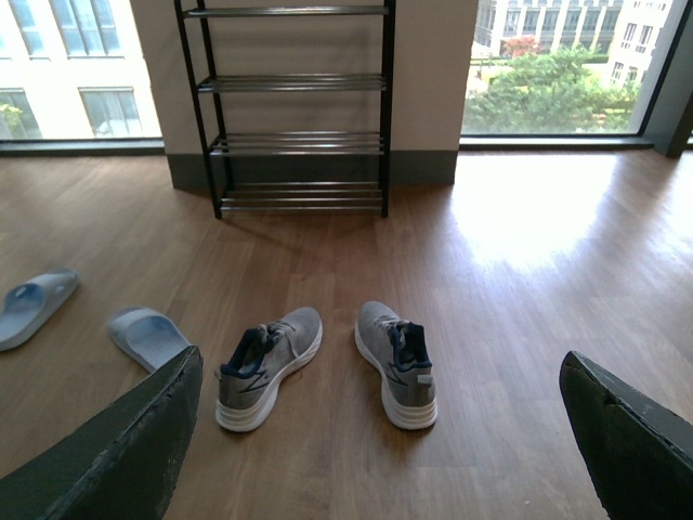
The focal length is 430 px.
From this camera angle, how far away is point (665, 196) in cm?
139.9

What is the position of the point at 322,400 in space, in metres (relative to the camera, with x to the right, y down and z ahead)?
(-0.042, 0.229, 0.730)

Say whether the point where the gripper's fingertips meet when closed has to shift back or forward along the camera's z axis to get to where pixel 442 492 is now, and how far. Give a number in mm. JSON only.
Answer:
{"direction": "forward", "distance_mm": 497}

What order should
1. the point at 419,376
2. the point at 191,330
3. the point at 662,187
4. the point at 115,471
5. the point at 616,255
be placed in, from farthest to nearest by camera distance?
the point at 662,187 → the point at 616,255 → the point at 191,330 → the point at 419,376 → the point at 115,471

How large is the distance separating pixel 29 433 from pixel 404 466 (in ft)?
1.925

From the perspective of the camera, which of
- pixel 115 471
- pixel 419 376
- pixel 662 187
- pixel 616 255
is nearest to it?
pixel 115 471

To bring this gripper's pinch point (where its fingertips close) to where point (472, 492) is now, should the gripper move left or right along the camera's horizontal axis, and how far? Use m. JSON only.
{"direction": "right", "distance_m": 0.168}

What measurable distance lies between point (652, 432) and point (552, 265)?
1081mm

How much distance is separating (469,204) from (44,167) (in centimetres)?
161.6

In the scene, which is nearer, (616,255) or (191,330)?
(191,330)

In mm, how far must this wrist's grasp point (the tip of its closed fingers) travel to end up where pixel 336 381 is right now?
687

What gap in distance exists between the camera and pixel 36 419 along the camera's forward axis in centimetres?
69.5

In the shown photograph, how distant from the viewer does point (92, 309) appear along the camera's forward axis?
3.016 ft

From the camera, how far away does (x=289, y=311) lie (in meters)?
0.913

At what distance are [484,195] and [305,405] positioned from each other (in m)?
0.979

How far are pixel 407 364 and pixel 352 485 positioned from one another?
7.53 inches

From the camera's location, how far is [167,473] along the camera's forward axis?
0.084 m

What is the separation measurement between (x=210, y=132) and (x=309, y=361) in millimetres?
909

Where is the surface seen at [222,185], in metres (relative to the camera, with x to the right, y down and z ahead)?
(-0.425, -0.272, 1.475)

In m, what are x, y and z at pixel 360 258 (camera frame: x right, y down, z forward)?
(0.033, -0.017, 1.088)

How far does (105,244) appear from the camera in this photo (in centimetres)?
115.3

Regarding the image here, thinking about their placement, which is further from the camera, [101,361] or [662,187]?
[662,187]

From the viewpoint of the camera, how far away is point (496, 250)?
111.4 cm

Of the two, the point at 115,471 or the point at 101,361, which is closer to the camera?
the point at 115,471

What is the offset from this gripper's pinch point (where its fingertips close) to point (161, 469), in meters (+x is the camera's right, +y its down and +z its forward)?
(-0.043, 0.017, -0.019)

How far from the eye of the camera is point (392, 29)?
3.735 feet

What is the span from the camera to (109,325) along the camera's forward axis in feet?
2.701
